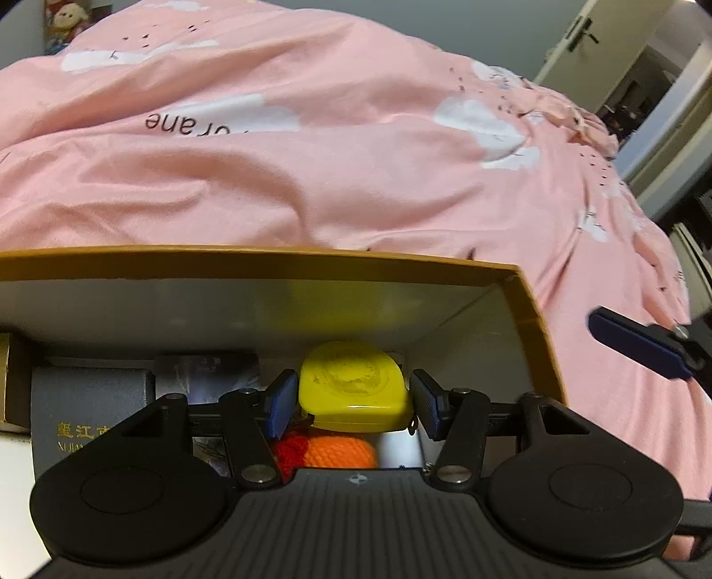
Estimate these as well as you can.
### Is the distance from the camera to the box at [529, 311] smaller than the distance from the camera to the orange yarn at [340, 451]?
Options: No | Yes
Yes

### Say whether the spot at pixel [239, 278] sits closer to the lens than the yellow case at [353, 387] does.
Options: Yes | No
Yes

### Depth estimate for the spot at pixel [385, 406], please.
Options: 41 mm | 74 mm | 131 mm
131 mm

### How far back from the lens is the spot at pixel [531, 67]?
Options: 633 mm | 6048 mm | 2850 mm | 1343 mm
1343 mm

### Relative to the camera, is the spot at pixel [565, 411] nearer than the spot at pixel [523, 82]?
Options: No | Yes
Yes

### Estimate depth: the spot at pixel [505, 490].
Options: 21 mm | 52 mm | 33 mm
52 mm

